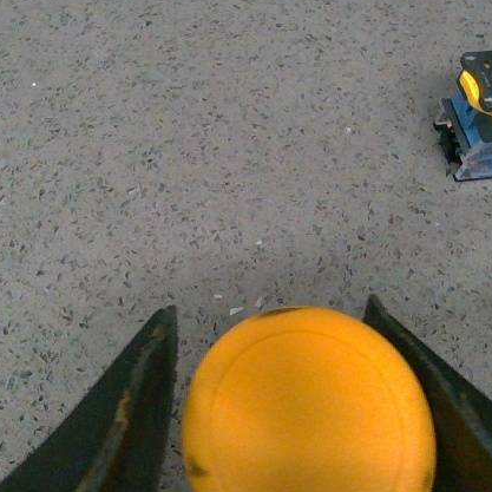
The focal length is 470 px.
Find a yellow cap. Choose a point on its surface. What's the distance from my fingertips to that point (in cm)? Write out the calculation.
Where the fingertips would meet: pixel (260, 317), depth: about 10.2 cm
Yellow cap: pixel (304, 405), depth: about 6.9 cm
Ahead = object depth - fingertip depth = 6.9 - 10.2 = -3.3 cm
Right of the fingertips: about 0.4 cm
Down from the fingertips: about 0.6 cm
Total distance = sqrt(ahead^2 + right^2 + down^2) = sqrt((-3.3)^2 + 0.4^2 + 0.6^2) = 3.4 cm
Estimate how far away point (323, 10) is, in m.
0.227
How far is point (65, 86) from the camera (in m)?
0.210
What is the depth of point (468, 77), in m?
0.152
